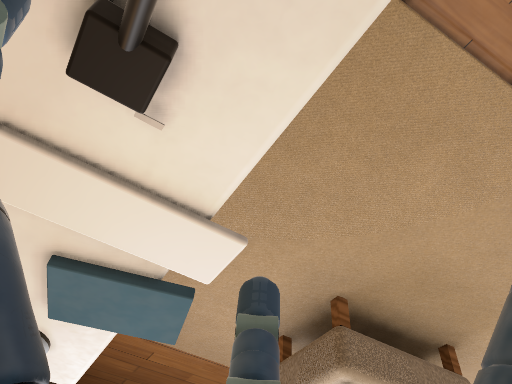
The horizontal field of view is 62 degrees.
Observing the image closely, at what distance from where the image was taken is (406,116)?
140.3 centimetres

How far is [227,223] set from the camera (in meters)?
1.803

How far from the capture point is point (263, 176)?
161.5 centimetres

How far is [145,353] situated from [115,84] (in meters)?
2.524

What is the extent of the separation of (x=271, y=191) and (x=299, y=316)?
2.952 ft

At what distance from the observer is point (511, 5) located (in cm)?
117.1

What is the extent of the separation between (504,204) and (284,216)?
846 mm

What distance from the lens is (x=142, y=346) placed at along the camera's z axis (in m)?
2.625

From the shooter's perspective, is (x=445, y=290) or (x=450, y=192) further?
(x=445, y=290)

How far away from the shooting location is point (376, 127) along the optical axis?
4.718 ft

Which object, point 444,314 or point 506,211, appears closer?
point 506,211

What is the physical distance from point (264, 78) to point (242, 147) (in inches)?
4.44

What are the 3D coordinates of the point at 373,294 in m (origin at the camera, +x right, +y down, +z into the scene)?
(0.573, 0.500, 2.079)

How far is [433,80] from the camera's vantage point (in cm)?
131.2

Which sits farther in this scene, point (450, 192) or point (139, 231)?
point (450, 192)

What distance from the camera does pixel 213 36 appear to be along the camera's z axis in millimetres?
504

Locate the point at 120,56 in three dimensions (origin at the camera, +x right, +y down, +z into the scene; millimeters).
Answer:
(-151, -151, 475)

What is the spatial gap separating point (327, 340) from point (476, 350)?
1.013 meters

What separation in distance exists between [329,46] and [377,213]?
129.6 cm

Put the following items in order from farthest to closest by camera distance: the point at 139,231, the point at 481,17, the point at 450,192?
the point at 450,192
the point at 481,17
the point at 139,231

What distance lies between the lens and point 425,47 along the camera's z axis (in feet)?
4.082

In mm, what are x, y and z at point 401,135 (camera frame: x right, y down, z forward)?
(496, -193, 1453)

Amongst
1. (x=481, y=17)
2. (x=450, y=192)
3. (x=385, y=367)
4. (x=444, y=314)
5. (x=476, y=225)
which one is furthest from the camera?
(x=444, y=314)
